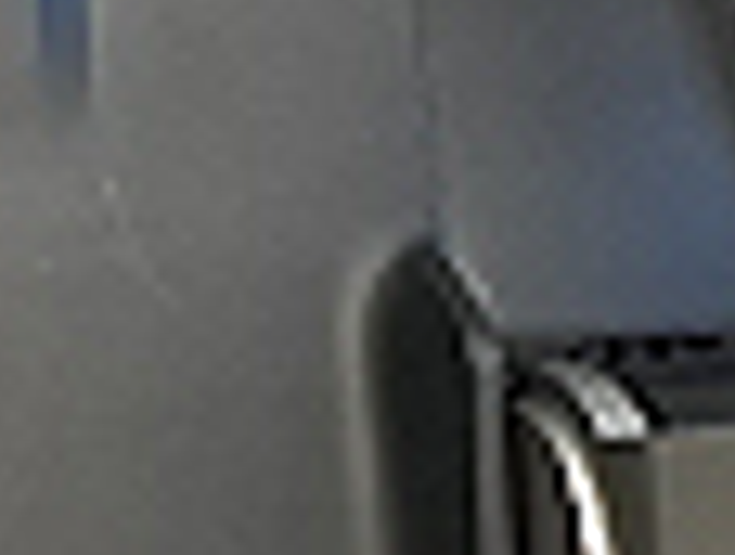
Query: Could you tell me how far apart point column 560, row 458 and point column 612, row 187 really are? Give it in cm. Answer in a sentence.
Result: Point column 612, row 187 lies at a distance from point column 560, row 458 of about 17.7 centimeters.
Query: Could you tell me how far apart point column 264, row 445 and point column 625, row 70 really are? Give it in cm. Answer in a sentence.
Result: Point column 625, row 70 lies at a distance from point column 264, row 445 of about 24.7 centimeters.
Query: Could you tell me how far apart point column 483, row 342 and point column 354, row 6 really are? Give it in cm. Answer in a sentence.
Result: Point column 354, row 6 lies at a distance from point column 483, row 342 of about 14.5 centimeters.
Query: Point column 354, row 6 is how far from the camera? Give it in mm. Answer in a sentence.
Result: In this image, the depth of point column 354, row 6 is roughly 449 millimeters.
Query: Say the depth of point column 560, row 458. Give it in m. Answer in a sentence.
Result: In camera coordinates, point column 560, row 458 has a depth of 0.365 meters.
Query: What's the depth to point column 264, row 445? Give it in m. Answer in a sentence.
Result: Along the camera's viewing axis, point column 264, row 445 is 0.400 meters out.
